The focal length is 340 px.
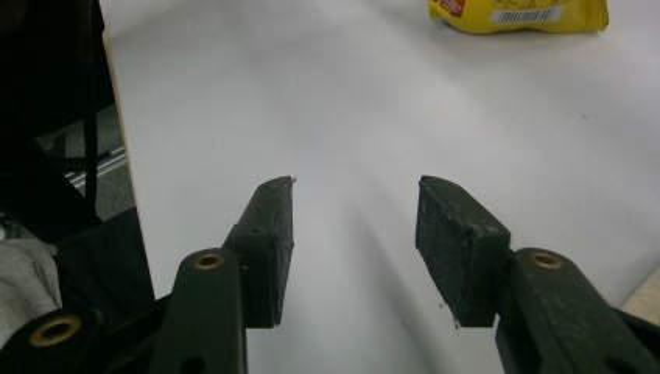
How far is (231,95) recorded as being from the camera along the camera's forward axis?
219mm

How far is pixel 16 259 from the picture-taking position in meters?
0.196

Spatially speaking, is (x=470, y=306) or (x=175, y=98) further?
(x=175, y=98)

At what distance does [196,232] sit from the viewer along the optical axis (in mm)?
170

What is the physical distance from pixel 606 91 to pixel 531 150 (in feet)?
0.175

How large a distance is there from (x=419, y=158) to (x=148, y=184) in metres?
0.151

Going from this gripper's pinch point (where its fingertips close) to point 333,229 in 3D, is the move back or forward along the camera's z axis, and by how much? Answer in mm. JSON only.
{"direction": "forward", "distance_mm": 44}

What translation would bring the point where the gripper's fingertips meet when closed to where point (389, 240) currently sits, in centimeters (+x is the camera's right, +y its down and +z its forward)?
(1.8, 1.7, 3.6)

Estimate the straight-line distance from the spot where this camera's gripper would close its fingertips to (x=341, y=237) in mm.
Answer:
45

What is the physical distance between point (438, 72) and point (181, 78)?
0.173 meters

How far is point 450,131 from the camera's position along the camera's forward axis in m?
0.172

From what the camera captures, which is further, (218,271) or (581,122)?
(581,122)

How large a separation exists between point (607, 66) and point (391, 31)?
0.396 feet

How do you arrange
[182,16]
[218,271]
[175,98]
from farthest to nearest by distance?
1. [182,16]
2. [175,98]
3. [218,271]

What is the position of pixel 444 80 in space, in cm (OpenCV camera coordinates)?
(6.5, -6.0, 19.2)

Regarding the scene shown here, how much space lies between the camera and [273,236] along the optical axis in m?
0.076

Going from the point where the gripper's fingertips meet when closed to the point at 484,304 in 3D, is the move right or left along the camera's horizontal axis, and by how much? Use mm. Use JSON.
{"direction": "right", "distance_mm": 25}

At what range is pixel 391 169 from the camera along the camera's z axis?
0.167 metres

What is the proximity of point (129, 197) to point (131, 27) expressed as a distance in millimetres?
904

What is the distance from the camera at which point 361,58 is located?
21.4 centimetres

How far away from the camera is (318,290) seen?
0.470 feet

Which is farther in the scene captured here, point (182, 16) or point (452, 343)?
point (182, 16)

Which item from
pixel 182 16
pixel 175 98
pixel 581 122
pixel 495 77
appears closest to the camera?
pixel 581 122

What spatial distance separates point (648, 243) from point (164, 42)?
1.040 ft

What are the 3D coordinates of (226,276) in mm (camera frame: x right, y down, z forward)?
(-20, 17, 64)

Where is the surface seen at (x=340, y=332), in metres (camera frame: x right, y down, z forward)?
(0.004, 0.057, 0.133)

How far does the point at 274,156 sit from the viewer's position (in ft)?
0.612
